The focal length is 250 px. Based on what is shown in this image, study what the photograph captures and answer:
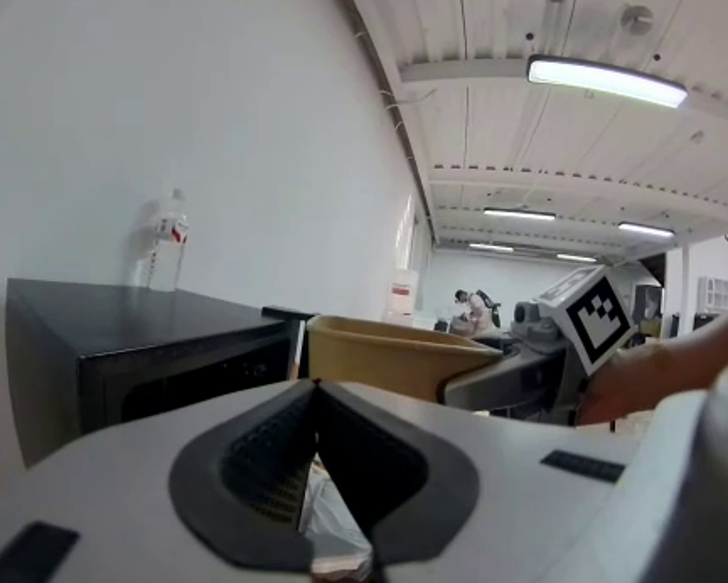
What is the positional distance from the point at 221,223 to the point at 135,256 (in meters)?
0.267

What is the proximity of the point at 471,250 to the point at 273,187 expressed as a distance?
442.3cm

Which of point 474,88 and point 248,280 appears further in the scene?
point 474,88

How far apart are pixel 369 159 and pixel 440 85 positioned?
857mm

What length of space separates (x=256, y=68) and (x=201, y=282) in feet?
2.376

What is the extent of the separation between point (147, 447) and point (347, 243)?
4.912ft

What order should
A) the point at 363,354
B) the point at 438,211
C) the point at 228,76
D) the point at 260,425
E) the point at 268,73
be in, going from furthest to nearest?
the point at 438,211
the point at 268,73
the point at 228,76
the point at 363,354
the point at 260,425

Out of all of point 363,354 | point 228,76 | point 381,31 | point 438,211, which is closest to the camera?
point 363,354

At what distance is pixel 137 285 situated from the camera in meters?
0.424

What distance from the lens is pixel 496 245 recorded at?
4.432 metres

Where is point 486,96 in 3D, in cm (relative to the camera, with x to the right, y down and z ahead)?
(114.8, -162.5, 180.8)

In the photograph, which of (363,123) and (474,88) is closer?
(363,123)

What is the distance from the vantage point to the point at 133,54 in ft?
0.822

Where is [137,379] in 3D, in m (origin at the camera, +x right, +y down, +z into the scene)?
(-0.175, 0.078, 0.151)

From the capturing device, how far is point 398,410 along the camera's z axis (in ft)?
0.275

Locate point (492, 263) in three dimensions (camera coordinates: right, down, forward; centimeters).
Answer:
(233.6, -45.5, 451.2)

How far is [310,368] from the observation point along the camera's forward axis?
19.8 cm

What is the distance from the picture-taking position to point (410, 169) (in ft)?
9.840

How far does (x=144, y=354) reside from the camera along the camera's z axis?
15.6cm

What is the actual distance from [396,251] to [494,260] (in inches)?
104.62

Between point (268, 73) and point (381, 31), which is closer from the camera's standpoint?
point (268, 73)

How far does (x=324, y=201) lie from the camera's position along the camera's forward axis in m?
1.165

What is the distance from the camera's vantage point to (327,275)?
1323mm
